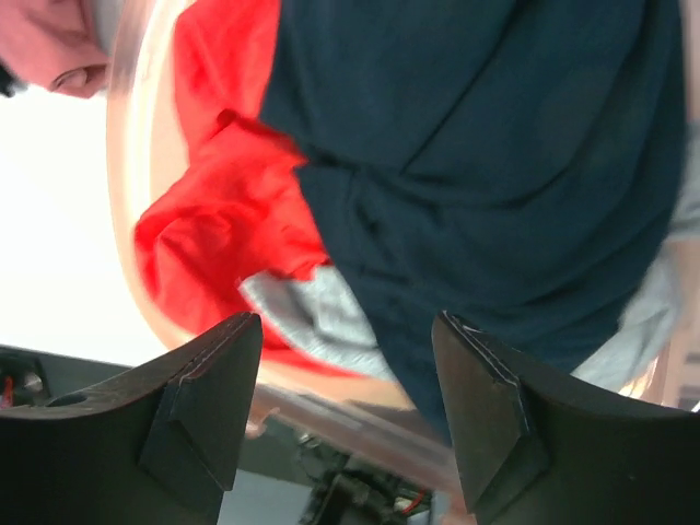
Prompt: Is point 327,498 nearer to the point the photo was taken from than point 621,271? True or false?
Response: False.

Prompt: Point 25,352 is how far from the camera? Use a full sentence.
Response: Relative to the camera, point 25,352 sits at a depth of 24.0 inches.

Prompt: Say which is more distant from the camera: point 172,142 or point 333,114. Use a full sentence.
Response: Between point 172,142 and point 333,114, the one lying at greater depth is point 172,142.

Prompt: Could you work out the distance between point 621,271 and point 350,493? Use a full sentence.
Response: As the crow flies, point 621,271 to point 350,493 is 9.8 inches.

